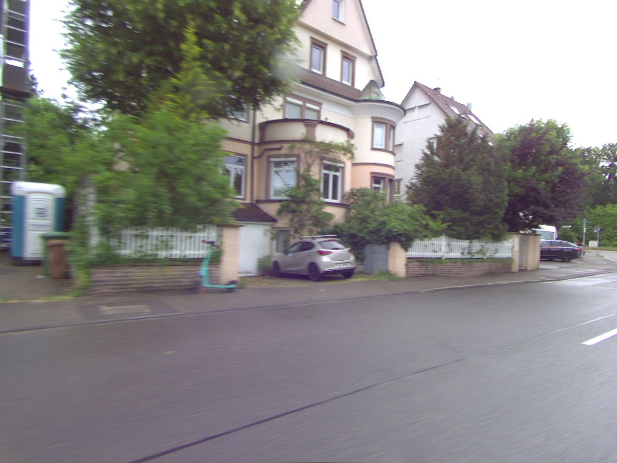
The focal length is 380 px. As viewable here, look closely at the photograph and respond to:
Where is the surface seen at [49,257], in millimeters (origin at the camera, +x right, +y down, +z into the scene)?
(-6349, 610, 9517)

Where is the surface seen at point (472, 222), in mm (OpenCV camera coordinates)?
(6878, -374, 15672)

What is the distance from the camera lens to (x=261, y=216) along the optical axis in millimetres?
16861

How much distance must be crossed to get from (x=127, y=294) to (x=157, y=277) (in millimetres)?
847

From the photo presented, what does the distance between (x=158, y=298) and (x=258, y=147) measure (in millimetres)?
11186

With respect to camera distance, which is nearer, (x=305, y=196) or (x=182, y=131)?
(x=182, y=131)

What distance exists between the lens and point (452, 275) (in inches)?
538

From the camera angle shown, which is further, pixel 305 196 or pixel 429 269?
pixel 305 196

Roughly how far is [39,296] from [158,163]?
12.2 ft

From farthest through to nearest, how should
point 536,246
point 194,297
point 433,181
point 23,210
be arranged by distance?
point 536,246
point 433,181
point 23,210
point 194,297

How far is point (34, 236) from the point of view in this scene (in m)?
11.1

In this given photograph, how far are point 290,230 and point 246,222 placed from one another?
1955 mm

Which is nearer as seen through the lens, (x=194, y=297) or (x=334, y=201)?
(x=194, y=297)

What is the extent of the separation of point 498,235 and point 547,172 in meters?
3.78

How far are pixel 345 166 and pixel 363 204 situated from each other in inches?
123

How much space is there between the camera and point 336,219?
16279 millimetres

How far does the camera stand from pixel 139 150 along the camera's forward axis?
330 inches

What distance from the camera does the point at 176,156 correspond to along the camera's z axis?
8.75 meters

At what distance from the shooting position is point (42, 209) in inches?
438

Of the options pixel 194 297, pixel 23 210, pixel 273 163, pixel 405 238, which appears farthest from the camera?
pixel 273 163

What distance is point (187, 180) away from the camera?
8784 mm

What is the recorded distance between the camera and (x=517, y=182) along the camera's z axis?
17177mm

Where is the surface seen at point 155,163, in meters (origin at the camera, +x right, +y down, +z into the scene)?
(-3.61, -1.53, 9.08)
